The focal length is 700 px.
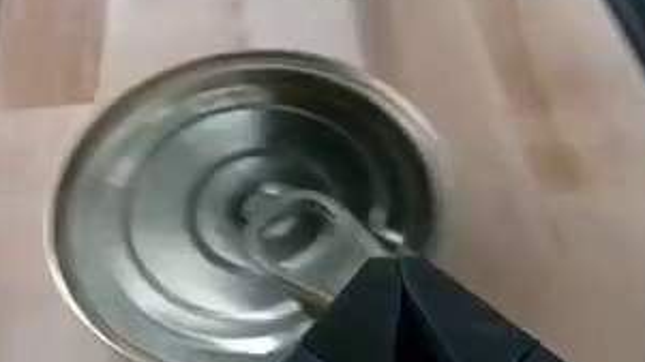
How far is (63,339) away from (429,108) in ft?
0.412

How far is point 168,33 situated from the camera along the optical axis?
242 millimetres

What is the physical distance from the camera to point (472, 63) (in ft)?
0.764

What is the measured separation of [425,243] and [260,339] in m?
0.038

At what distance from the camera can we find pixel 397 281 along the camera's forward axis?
0.094 m

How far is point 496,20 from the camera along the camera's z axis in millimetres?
246

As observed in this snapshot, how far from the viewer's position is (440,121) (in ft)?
0.713

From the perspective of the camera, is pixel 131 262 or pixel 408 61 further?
pixel 408 61

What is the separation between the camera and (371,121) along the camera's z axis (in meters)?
0.155

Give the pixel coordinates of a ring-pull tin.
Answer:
[245,225]

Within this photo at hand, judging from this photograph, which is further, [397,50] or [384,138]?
[397,50]

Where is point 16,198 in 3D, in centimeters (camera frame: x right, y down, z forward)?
(-8.8, 0.5, 20.1)

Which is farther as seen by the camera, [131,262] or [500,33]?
[500,33]

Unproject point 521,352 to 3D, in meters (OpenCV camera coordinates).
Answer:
(0.021, 0.018, 0.073)

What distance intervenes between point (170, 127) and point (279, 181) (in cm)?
2.9

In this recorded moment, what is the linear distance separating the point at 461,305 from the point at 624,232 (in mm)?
126

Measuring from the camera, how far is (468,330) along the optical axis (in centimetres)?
7.8

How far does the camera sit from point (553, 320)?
17.7 centimetres
